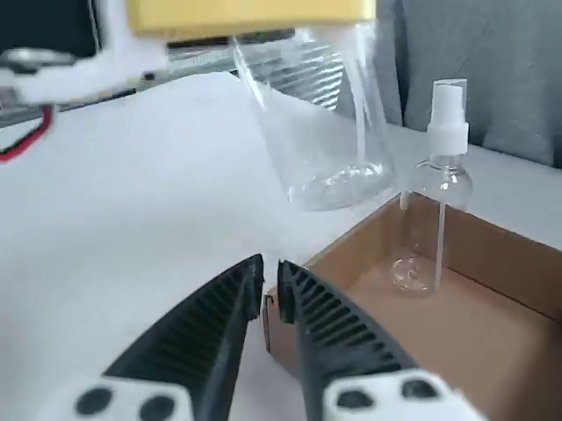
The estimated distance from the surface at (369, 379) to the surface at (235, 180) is 14.4 in.
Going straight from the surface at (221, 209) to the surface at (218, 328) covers 11.4 in.
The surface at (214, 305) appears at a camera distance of 4.3 in.
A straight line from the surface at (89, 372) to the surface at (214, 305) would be 7.0 in long.
